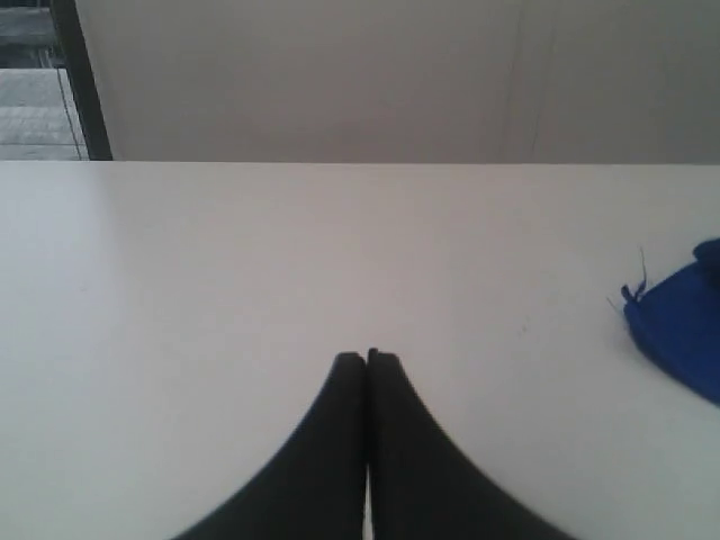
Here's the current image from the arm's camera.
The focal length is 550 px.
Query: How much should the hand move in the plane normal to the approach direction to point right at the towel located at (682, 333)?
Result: 241 millimetres to the right; 137 millimetres down
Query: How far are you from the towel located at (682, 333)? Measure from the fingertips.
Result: 385 millimetres
